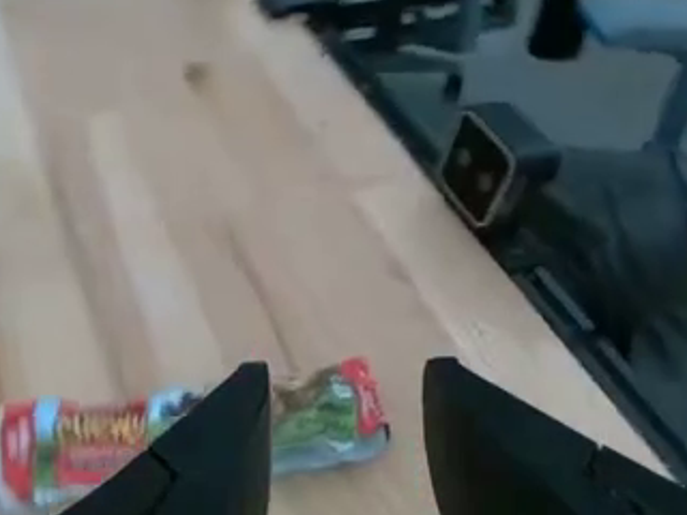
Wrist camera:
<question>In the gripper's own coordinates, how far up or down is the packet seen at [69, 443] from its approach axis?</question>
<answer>down: 8.4 cm</answer>
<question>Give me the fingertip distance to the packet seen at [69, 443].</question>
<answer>15.7 cm</answer>
